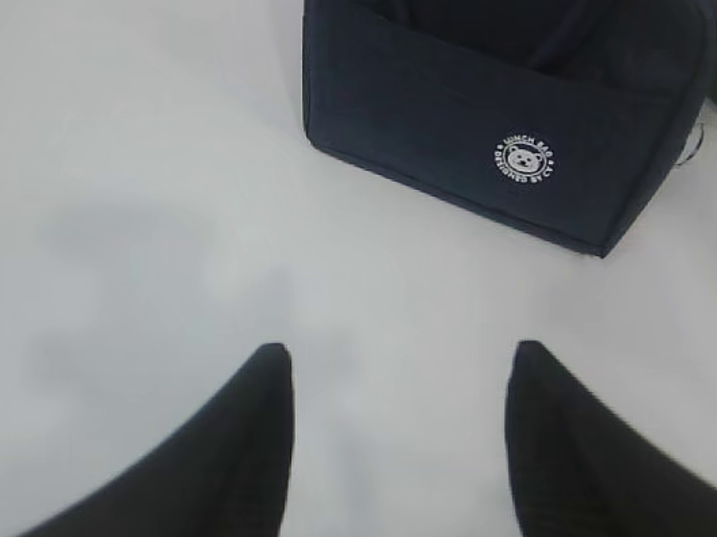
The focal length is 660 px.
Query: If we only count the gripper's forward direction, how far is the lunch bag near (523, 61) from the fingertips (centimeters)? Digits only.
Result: 24.6
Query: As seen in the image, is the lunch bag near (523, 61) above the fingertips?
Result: yes
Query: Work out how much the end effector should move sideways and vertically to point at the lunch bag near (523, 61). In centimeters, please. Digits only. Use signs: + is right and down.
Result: 6.6, -2.3
